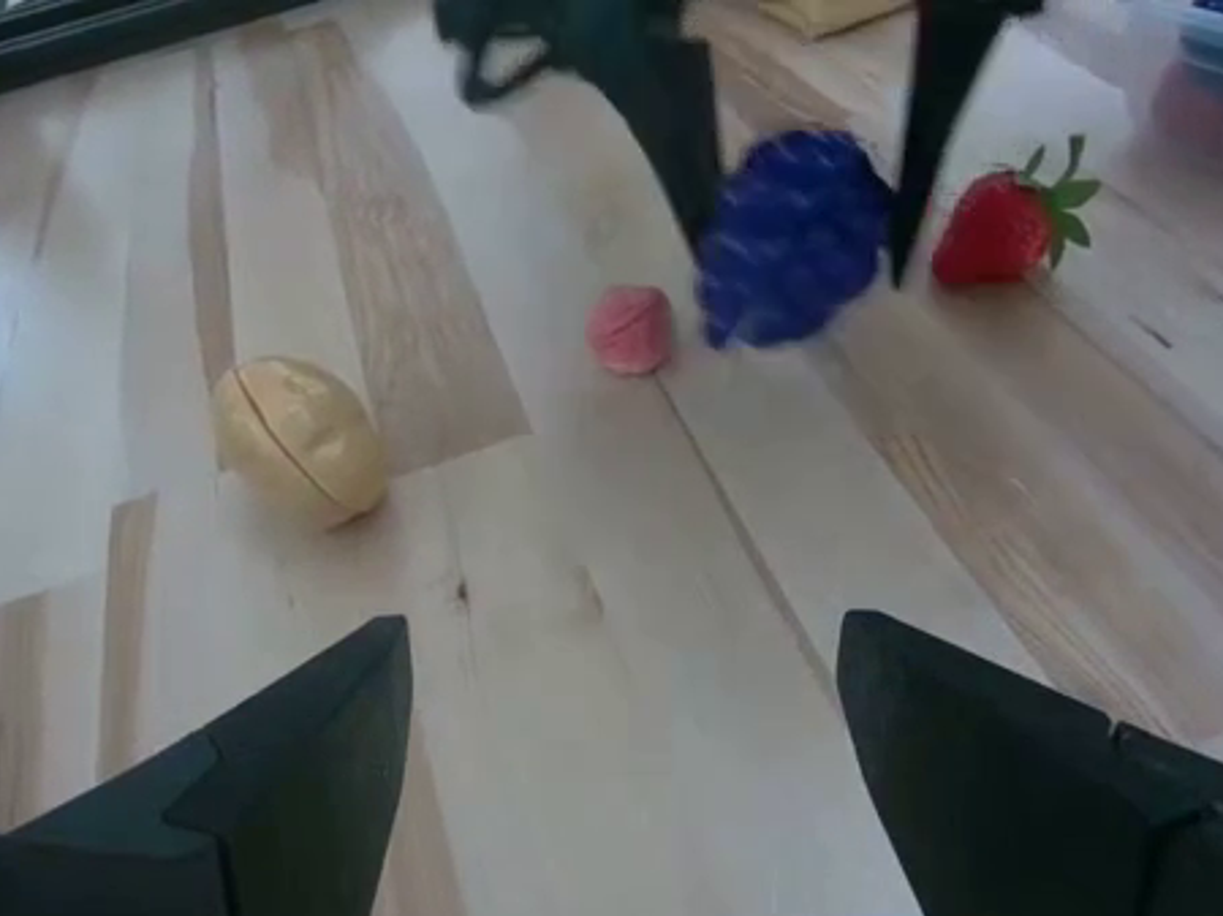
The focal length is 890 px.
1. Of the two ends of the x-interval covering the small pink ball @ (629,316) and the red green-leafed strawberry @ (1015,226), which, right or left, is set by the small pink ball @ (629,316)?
left
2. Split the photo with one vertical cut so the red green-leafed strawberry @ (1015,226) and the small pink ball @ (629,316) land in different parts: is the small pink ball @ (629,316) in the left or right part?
left
